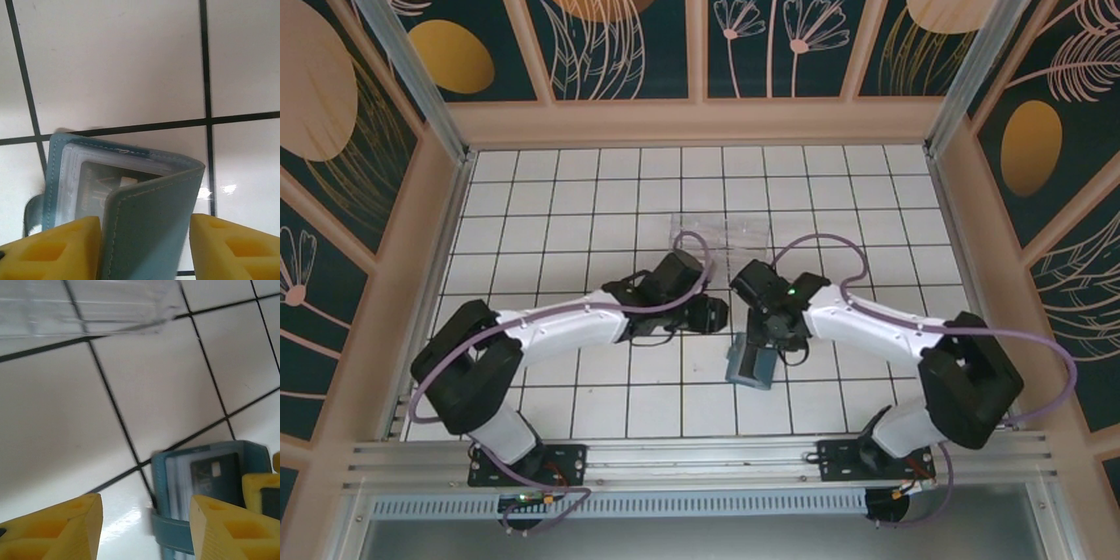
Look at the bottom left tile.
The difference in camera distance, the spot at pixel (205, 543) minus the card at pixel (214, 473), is -12.0 cm.
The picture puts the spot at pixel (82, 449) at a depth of 15.6 cm.
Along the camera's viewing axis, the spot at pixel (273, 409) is 24.8 cm out.
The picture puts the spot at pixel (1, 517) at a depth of 13.3 cm.
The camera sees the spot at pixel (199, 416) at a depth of 20.2 cm.
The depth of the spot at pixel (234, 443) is 19.8 cm.
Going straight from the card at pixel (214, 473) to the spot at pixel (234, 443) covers 3.2 cm.
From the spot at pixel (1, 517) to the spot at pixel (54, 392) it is 8.1 cm.
